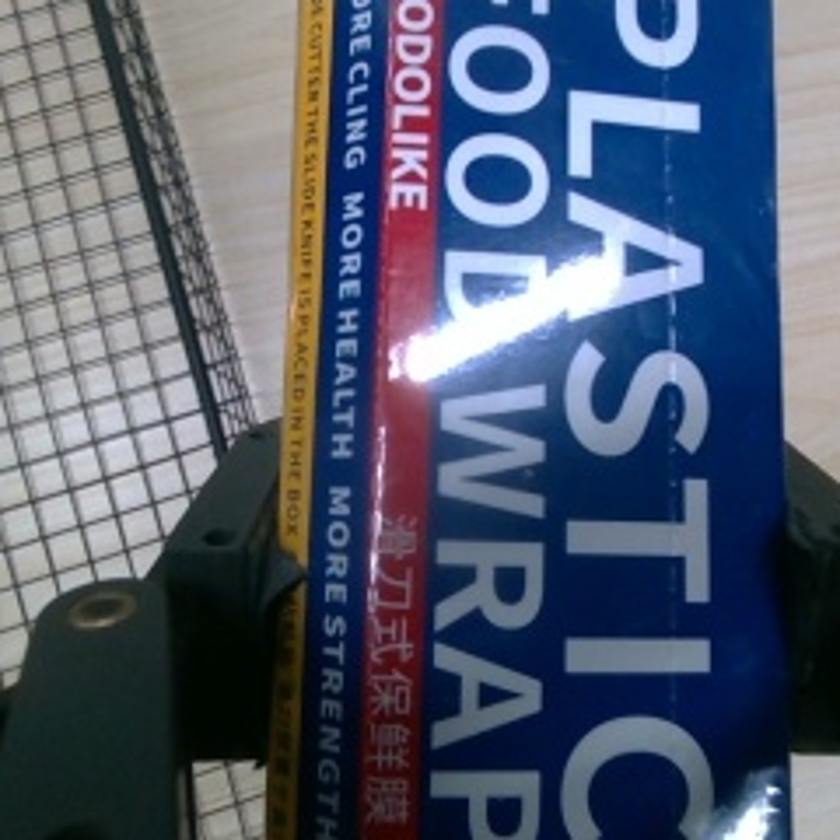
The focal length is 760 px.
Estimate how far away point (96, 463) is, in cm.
25.8
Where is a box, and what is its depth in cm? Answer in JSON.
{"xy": [533, 684], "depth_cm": 7.3}
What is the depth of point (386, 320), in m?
0.08
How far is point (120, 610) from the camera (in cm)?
6.8
